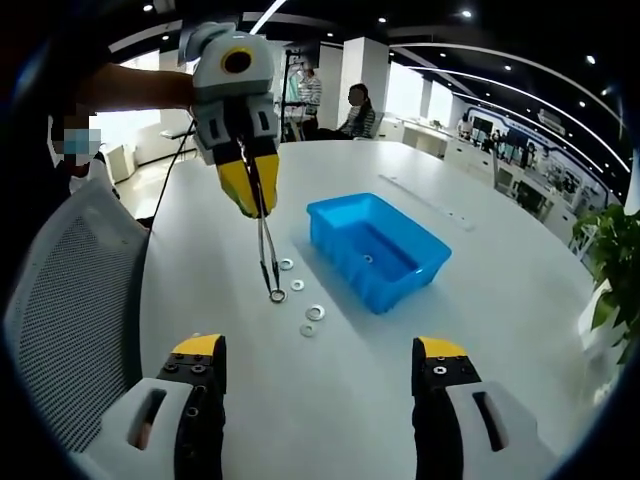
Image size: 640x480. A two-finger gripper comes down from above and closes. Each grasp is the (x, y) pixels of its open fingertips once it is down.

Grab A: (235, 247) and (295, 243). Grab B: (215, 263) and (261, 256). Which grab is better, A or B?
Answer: A

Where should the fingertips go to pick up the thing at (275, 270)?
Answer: [[244, 247], [287, 241]]

